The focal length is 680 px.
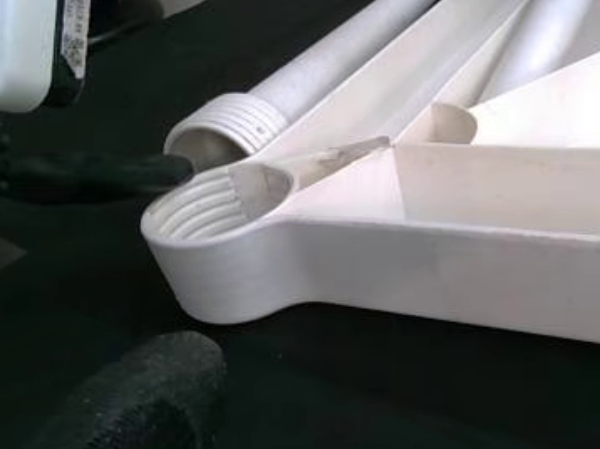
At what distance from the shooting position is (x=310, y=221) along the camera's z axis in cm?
21.0

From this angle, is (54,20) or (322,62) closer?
(54,20)

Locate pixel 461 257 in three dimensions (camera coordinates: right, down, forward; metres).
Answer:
(0.046, 0.009, 0.186)

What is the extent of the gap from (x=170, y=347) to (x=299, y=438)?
10.5 centimetres

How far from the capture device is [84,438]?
0.07m

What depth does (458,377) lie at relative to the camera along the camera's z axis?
18.9 centimetres

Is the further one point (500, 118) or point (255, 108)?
point (255, 108)

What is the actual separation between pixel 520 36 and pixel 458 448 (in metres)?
0.20

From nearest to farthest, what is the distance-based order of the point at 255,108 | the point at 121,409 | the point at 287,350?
1. the point at 121,409
2. the point at 287,350
3. the point at 255,108

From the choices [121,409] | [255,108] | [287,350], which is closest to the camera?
[121,409]

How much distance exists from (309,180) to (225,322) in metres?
0.06

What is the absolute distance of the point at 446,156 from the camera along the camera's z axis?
21.4cm

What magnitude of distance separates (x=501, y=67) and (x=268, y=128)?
104mm

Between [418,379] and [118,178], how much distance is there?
119 mm

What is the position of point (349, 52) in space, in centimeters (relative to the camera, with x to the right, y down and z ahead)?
(2.9, -9.6, 38.7)

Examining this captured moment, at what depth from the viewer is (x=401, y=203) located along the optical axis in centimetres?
22.9

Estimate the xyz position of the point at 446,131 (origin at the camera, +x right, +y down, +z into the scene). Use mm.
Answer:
(55, -35, 250)

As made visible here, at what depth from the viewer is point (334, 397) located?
0.20 meters

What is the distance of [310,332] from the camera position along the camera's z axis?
227 mm

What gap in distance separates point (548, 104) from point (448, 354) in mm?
105

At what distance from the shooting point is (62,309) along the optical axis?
0.992ft

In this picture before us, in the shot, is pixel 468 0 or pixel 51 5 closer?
pixel 51 5

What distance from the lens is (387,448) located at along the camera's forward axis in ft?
0.57
